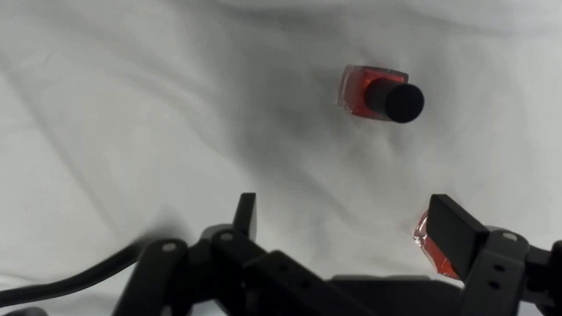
- Need depth of the black cap near 399,102 from the camera. I need it in inches.
- approximately 5.6 inches
- If I'm looking through this camera, how far away is point 4,156 (inches)?
- approximately 9.1 inches
- Say how far the black cap near 399,102 is from point 4,156. I need it in inches.
- approximately 10.5 inches
- How far is point 268,193 to point 302,172 (inches)?
- approximately 1.2 inches
- How far does the camera sit from point 302,172 (inches)?
- approximately 9.3 inches
- Check whether the distance from the camera to point 224,241 exceeds 3 inches.
- yep
